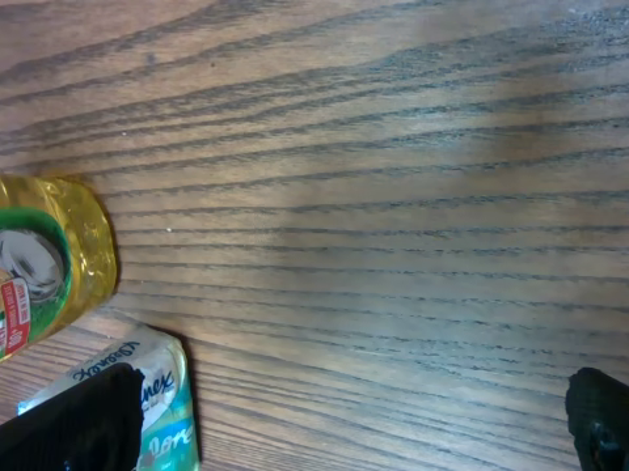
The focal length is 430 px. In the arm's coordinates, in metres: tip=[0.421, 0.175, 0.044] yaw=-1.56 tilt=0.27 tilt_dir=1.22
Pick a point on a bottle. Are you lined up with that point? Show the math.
Bottle: at (33, 257)
Spot straight below the gripper: (404, 291)
Error right in the picture ≈ -0.119 m
Error up in the picture ≈ 0.011 m
Picture right, in the arm's axes = (cos(yaw), sin(yaw)) = (cos(-1.56), sin(-1.56)) = (0.011, -1.000)
Picture up, in the arm's axes = (-sin(yaw), cos(yaw)) = (1.000, 0.011)
Move = error right * picture right + error up * picture up = -0.119 * (0.011, -1.000) + 0.011 * (1.000, 0.011) = (0.010, 0.119) m
New position = tip + move = (0.421, 0.175) + (0.010, 0.119) = (0.431, 0.294) m
Distance to move = sqrt(0.010^2 + 0.119^2) = 0.119 m
Lined up (within 0.02 m)? 0.119 >= 0.02, so no
